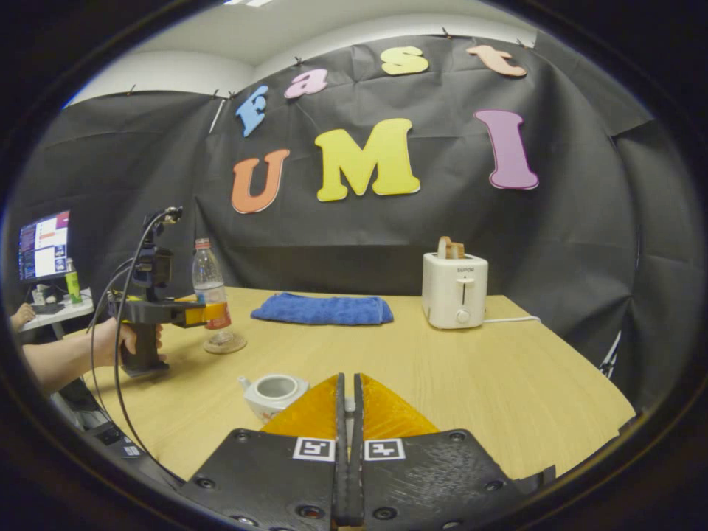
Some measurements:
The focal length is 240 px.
### Which is the more distant of point 163,346 and the teapot at 273,391?
Point 163,346

### Tell me the distance from the viewpoint to the blue towel at 321,310. (Unit: mm)
579 mm

### I'd like to know which is nearer the camera: the toaster at 456,289 or the table at 469,383.
The table

### Given 1000 mm, is point 406,155 nearer the camera than that?
Yep

### Guess how far point 537,181 is from the lens. (Unit: mm)
467 mm

### Checking: how far is point 176,361 from my camera right now in mm?
301 mm

